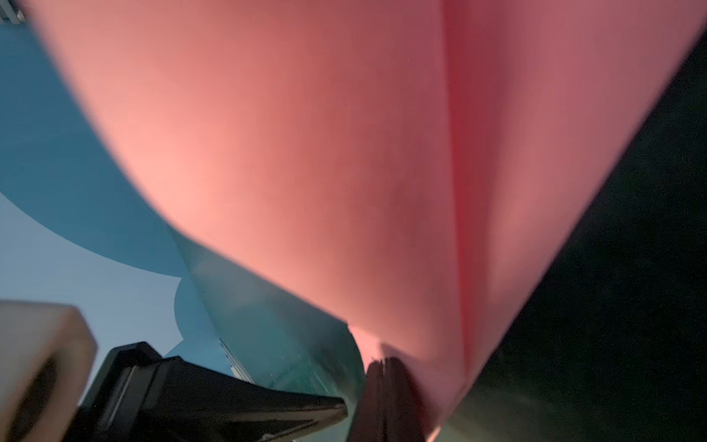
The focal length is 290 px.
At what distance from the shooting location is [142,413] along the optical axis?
12.5 centimetres

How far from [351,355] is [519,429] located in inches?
2.87

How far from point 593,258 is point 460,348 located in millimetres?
39

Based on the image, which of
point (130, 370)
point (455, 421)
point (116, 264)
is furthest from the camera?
point (116, 264)

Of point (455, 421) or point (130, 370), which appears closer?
point (455, 421)

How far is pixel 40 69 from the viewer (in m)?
0.574

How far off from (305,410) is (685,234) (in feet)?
0.474

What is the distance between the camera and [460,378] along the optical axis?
7.3cm

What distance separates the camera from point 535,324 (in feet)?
0.168

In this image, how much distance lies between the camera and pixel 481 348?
64mm

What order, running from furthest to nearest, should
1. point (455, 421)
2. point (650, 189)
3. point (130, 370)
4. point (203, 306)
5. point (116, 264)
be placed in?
point (203, 306) → point (116, 264) → point (130, 370) → point (455, 421) → point (650, 189)

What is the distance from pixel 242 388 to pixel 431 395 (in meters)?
0.091

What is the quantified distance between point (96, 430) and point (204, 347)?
2.220 ft

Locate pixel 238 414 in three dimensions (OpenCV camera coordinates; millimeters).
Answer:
(-49, 78, 132)

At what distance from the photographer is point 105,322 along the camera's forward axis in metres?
0.627

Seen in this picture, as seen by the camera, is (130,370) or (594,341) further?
(130,370)

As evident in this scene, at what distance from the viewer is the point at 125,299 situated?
2.102 ft

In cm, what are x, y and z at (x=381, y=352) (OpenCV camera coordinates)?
(1.0, 4.2, 10.0)

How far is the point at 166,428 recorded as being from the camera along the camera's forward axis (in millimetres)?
137

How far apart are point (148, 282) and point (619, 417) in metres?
0.778

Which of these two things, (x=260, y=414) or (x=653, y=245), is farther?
(x=260, y=414)

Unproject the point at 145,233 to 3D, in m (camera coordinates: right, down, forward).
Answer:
(-0.432, 0.024, 0.651)

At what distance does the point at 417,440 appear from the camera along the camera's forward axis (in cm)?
6.4
